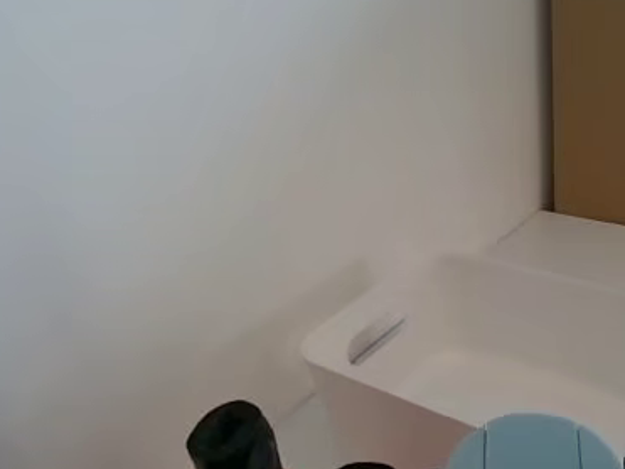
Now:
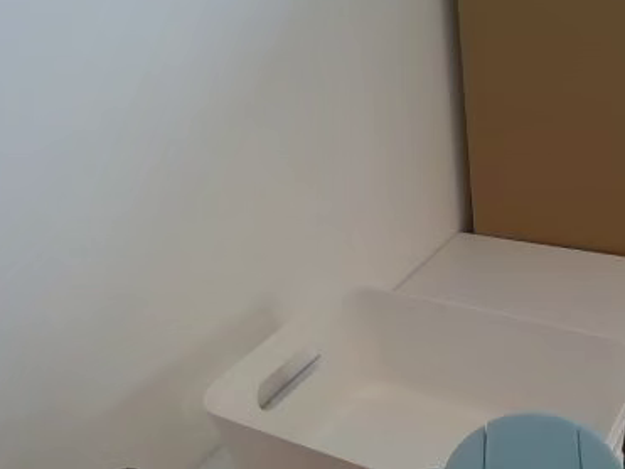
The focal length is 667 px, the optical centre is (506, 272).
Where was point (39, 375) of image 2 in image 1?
[159, 314]
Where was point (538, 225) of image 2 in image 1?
[620, 204]
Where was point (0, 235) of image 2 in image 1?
[133, 183]
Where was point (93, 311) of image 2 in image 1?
[207, 259]
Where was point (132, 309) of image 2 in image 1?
[240, 260]
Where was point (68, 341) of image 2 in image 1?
[184, 286]
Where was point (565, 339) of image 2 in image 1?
out of view
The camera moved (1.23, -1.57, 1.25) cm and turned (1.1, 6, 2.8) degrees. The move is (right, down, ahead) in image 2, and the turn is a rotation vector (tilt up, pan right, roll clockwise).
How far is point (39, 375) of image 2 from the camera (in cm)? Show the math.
In image 1: (159, 314)
Lens distortion: too large to triangulate
Estimated depth: about 44.8 cm
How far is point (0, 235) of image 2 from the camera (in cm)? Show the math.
In image 1: (133, 183)
Lens distortion: too large to triangulate
Estimated depth: about 41.3 cm
